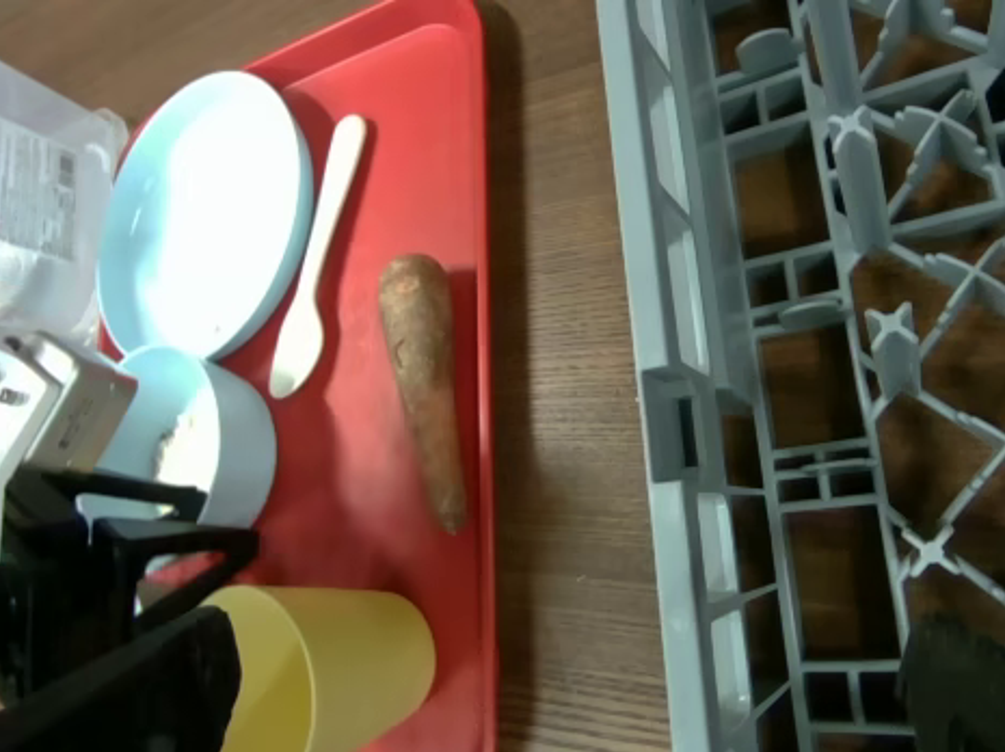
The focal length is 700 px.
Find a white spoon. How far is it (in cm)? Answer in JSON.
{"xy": [301, 333], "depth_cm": 36.9}
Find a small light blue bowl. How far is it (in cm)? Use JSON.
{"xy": [210, 215], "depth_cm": 43.3}
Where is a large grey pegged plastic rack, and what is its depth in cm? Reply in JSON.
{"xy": [699, 119], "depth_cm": 25.4}
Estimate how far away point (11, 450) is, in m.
0.231
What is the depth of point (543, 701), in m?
0.287
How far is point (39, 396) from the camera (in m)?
0.232
